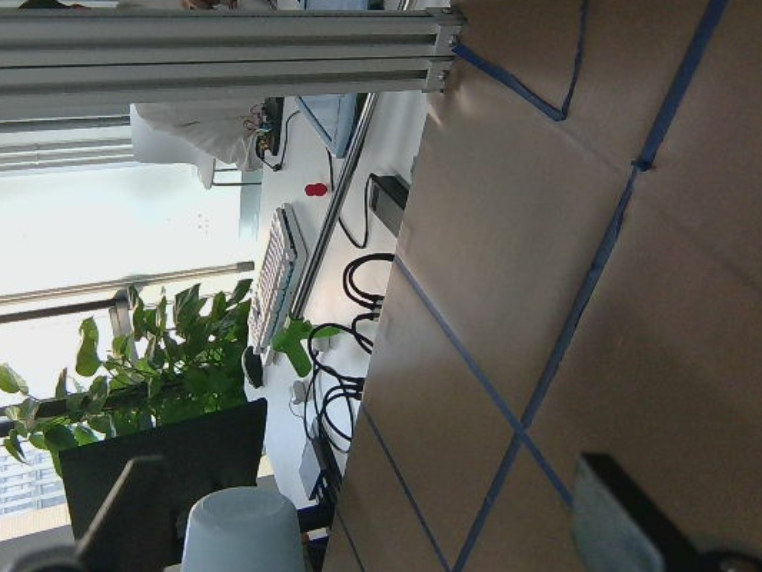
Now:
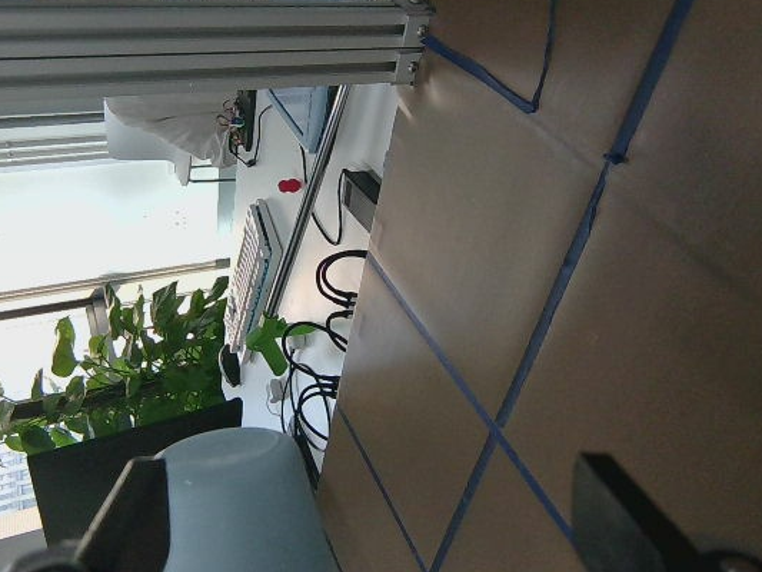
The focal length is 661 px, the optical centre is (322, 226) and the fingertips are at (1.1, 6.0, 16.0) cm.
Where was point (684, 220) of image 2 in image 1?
[710, 225]
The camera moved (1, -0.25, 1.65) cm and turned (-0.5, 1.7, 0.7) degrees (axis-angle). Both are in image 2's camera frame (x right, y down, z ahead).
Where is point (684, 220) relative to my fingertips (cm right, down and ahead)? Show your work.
Same point in image 1: (710, 225)
Lens distortion: small
With the camera's turn undone = (710, 225) rotated by (0.5, -1.7, -0.7) degrees = (684, 215)
Shift in y = 215 − 220 = -5 px, too small to triangulate
Depth ≈ 35.0 cm
Right of the camera = (x − centre x) × depth / focal length = (684 − 322) × 35.0 / 661 = 19.2 cm
Down from the camera = (y − centre y) × depth / focal length = (220 − 226) × 35.0 / 661 = -0.3 cm
Offset = (right, down, depth) − fingertips = (19.2, -0.3, 35.0) − (1.1, 6.0, 16.0) = (18.1, -6.3, 19.0) cm
Is that point where the fingertips would close? no
